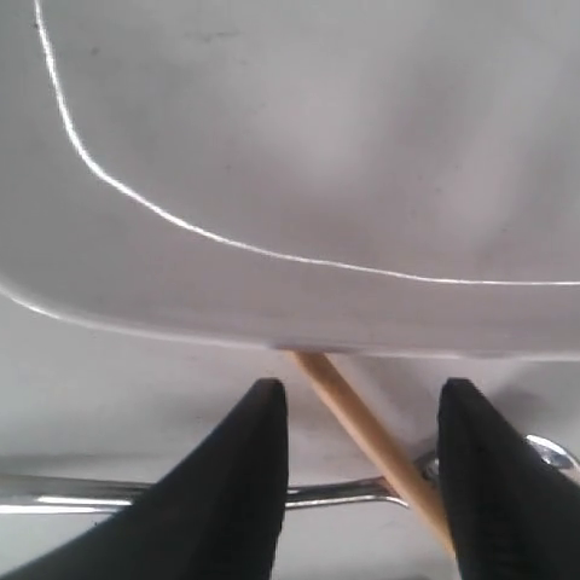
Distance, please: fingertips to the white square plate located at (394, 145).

From the end effector fingertips to the white square plate located at (394, 145) it is 6.9 centimeters.

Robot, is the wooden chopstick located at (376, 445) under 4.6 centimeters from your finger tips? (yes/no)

Yes.

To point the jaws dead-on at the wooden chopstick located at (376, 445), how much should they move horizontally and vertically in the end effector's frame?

The in-plane displacement from the gripper axis to the wooden chopstick located at (376, 445) amounts to 0.3 centimeters to the right and 2.0 centimeters down.

